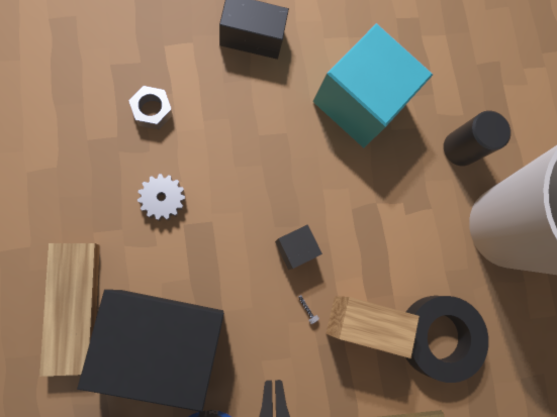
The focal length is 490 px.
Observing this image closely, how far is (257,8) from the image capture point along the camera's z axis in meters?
0.349

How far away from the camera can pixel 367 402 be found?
0.343m

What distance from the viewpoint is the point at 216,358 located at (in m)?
0.336

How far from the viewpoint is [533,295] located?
0.371m

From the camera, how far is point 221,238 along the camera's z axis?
350 millimetres

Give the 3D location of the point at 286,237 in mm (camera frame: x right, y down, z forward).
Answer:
(6, 20, 333)

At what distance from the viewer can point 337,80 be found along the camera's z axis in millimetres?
324

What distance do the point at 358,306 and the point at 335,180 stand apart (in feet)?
0.329

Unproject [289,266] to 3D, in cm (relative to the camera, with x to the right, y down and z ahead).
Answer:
(0.8, 4.0, 33.9)

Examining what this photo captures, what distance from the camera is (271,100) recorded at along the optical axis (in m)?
0.372

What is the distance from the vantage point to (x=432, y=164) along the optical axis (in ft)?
1.243
